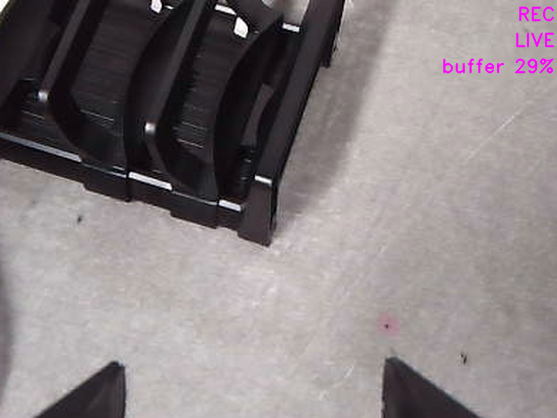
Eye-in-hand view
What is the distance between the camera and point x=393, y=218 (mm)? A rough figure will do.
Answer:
Approx. 325 mm.
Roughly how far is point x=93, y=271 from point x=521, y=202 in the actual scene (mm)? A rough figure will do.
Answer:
Approx. 215 mm.
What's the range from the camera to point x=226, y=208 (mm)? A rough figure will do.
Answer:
Approx. 303 mm.
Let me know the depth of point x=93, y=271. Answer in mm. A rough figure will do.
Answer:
Approx. 310 mm.
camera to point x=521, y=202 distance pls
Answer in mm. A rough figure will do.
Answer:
Approx. 330 mm.
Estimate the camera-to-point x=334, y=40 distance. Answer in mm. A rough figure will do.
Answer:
Approx. 345 mm.
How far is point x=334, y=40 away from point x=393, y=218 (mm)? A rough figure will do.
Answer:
Approx. 100 mm.
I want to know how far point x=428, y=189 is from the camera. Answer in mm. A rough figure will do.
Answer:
Approx. 331 mm.
